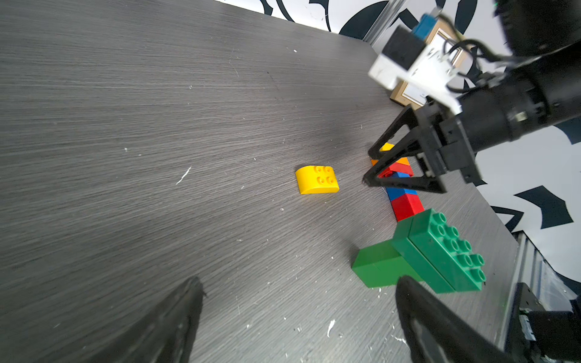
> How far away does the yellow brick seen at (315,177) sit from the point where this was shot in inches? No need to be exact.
approx. 11 in
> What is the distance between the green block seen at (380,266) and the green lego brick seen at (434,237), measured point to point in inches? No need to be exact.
approx. 3 in
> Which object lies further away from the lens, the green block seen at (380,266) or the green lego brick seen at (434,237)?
the green block
